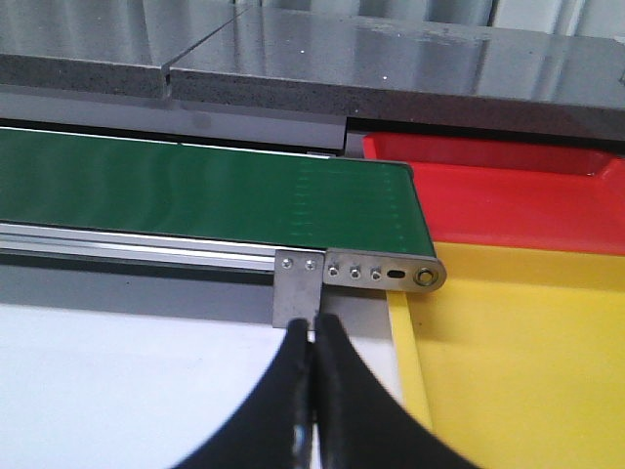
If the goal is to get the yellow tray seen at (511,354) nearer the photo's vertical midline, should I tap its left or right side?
right
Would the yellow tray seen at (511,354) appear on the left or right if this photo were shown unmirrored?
right
